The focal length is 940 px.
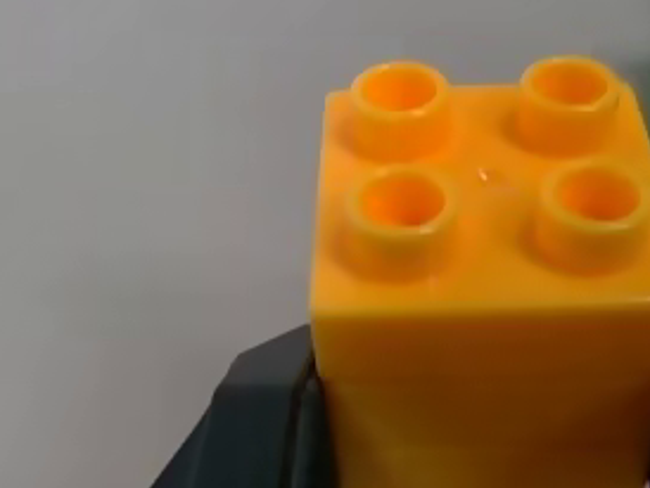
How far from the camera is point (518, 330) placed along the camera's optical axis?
0.254 feet

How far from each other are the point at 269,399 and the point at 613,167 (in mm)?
37

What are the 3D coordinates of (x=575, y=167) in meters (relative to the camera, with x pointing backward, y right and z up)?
(-0.082, 0.022, 0.007)

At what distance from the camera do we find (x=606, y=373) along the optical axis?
0.261 feet

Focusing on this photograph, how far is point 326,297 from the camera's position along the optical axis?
3.14 inches

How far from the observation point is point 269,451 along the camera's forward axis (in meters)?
0.072

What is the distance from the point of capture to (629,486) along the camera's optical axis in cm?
9.1

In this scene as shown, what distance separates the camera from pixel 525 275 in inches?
3.09

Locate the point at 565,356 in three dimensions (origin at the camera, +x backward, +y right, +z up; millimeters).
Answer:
(-79, 21, -10)

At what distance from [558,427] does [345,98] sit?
1.56 inches

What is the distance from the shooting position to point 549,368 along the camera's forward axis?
8.0 centimetres

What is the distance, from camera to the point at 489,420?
0.085 meters

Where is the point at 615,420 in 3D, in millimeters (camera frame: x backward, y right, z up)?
(-84, 27, -16)

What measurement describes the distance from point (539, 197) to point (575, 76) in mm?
21

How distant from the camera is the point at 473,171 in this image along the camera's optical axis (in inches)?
3.55
